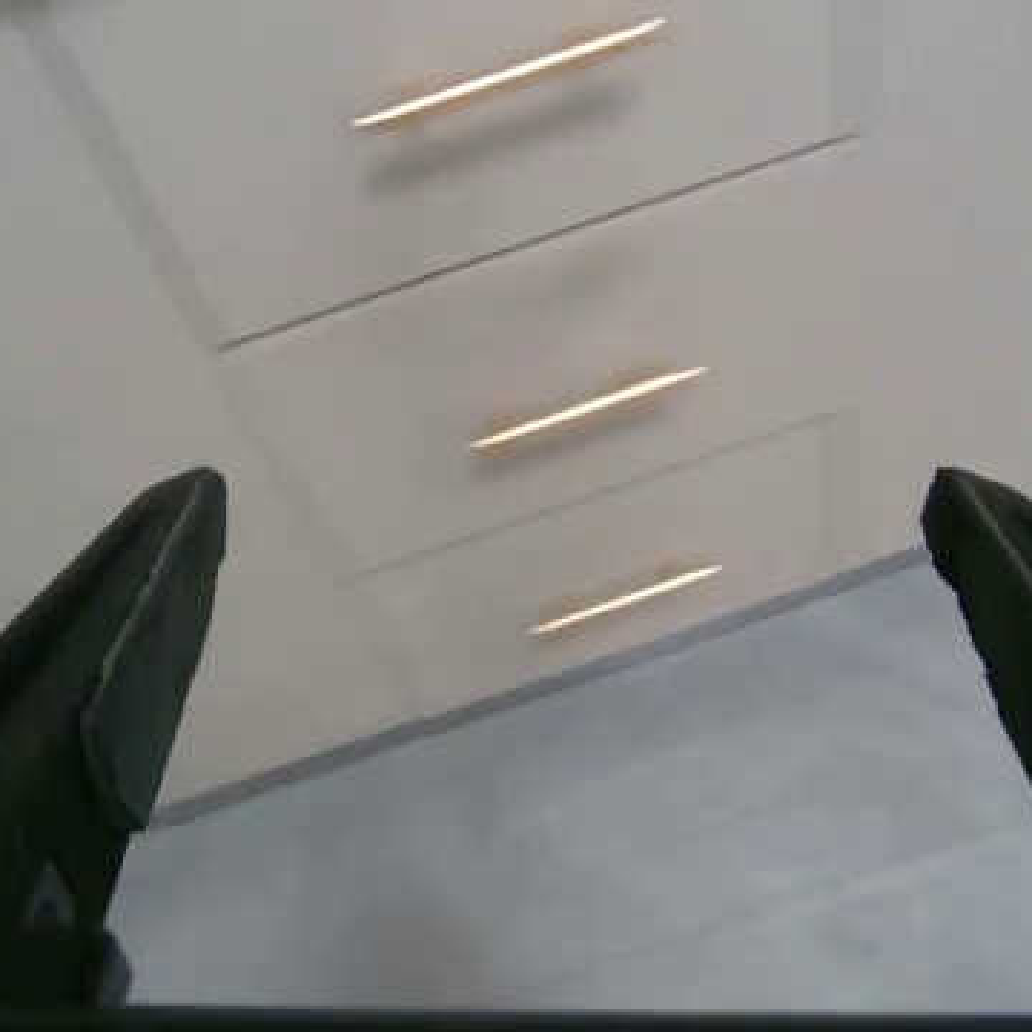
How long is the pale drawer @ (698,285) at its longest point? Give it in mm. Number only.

409

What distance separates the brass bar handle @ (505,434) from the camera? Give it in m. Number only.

0.656

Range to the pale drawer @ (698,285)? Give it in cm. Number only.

61.8

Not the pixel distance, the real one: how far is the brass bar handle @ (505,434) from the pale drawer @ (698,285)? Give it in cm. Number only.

16.4

